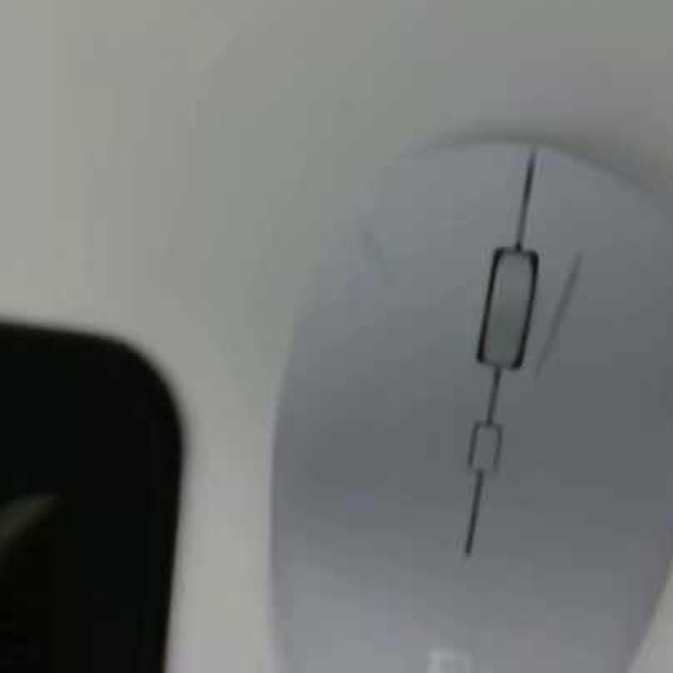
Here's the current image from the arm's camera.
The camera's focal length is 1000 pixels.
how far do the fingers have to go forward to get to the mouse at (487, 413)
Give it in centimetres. ~3.9 cm
